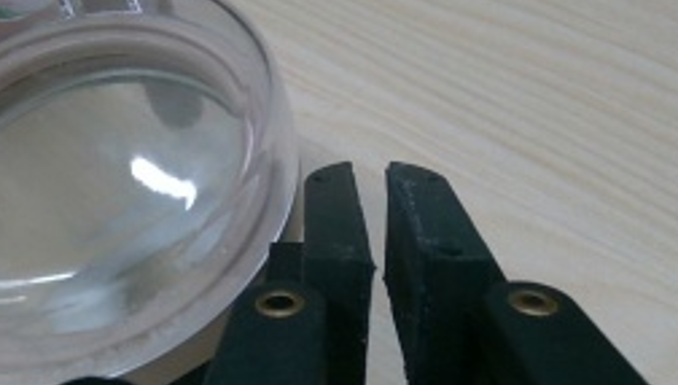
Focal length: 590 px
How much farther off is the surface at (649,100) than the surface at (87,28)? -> 10.1 centimeters.
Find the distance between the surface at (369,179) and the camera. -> 20.9 centimeters.
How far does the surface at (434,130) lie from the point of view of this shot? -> 22.1 centimeters.
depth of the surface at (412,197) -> 9.2 centimeters.
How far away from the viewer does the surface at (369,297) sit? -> 7.8 centimeters.
